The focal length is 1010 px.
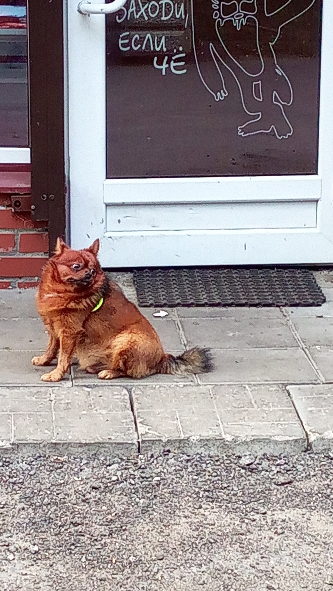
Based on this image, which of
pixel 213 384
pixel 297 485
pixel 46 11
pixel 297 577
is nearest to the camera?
pixel 297 577

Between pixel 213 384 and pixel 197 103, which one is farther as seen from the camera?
pixel 197 103

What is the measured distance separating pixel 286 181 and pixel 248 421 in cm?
209

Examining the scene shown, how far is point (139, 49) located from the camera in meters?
5.50

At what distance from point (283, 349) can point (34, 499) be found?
1688 millimetres

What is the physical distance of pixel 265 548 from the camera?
10.6 feet

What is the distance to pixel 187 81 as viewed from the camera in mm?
5568

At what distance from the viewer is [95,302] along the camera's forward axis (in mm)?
4321

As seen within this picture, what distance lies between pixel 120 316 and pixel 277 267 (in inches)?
68.0

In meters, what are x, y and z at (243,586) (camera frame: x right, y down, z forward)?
(0.23, 0.87, 3.04)

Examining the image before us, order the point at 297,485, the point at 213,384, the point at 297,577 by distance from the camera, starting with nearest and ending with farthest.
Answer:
the point at 297,577
the point at 297,485
the point at 213,384

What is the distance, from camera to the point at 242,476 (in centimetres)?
369

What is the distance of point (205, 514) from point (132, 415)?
2.29 ft

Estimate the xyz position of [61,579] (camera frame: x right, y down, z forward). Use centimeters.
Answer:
(-32, 86, 305)

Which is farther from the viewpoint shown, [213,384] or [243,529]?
[213,384]

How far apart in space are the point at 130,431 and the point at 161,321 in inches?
52.7

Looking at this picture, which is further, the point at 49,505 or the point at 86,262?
the point at 86,262

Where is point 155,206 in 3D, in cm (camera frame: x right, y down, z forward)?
(-6, -50, 567)

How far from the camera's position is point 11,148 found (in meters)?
5.58

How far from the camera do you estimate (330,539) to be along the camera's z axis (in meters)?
3.30

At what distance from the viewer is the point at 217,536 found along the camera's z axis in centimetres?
331

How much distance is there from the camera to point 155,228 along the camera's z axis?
5697 millimetres

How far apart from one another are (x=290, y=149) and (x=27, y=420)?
2.55m
